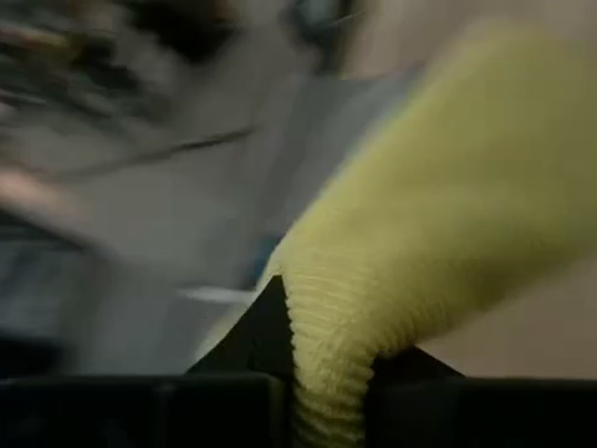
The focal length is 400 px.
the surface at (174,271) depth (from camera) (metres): 2.14
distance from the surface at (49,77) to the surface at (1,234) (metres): 1.04
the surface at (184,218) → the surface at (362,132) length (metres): 2.15
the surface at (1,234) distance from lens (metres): 2.34
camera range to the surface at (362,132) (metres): 0.31
